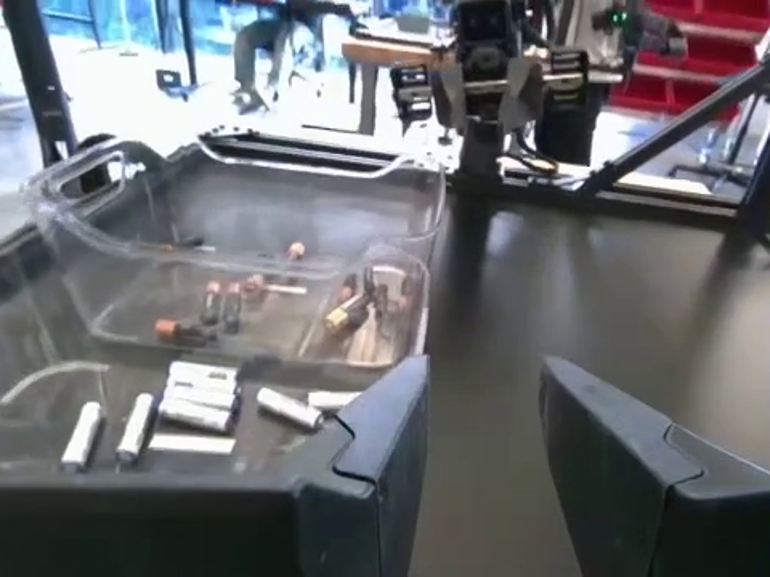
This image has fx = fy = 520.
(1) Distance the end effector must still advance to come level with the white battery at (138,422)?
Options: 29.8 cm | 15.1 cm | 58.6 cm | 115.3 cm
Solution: 15.1 cm
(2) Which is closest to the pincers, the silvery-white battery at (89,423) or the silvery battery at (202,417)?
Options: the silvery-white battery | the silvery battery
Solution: the silvery battery
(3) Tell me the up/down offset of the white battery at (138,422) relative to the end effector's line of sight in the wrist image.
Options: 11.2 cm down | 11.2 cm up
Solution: 11.2 cm down
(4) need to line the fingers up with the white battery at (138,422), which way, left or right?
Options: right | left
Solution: left
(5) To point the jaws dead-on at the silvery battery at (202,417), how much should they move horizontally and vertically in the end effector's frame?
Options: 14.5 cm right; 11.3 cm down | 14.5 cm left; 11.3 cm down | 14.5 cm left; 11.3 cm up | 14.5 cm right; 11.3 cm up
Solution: 14.5 cm left; 11.3 cm down
